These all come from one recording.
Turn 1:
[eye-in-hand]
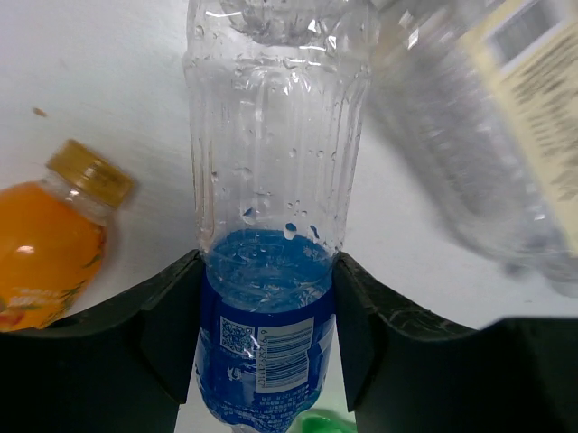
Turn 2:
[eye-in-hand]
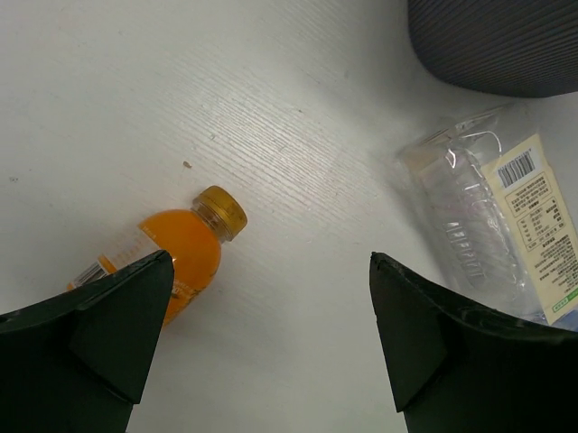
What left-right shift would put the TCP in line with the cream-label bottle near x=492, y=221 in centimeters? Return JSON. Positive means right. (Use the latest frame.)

{"right_cm": 15.6}

